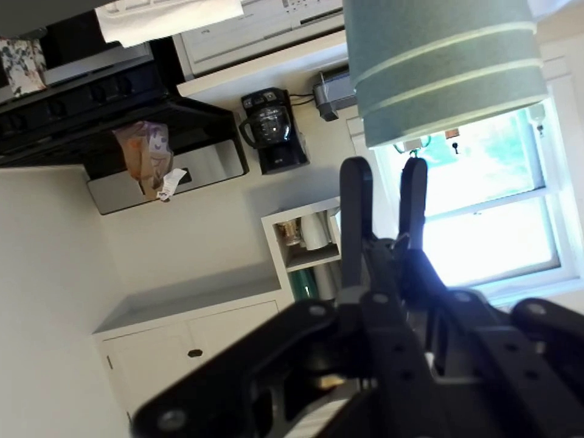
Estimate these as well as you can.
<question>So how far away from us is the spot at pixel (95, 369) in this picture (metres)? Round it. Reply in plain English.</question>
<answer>Measured from the camera, the spot at pixel (95, 369) is 2.12 metres away.</answer>
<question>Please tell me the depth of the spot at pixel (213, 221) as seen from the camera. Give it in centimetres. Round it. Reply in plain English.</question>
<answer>From the viewpoint of this photo, the spot at pixel (213, 221) is 235 centimetres away.</answer>
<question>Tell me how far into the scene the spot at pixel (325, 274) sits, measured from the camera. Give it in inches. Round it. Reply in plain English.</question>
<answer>The spot at pixel (325, 274) has a depth from the camera of 83 inches.</answer>
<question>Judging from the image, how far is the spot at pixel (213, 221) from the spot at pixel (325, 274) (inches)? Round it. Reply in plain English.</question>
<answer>Going straight from the spot at pixel (213, 221) to the spot at pixel (325, 274) covers 26 inches.</answer>
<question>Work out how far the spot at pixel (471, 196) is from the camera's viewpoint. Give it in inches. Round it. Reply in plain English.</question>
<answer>The z-distance from the camera to the spot at pixel (471, 196) is 83 inches.</answer>
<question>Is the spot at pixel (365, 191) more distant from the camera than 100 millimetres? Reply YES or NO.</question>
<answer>YES</answer>
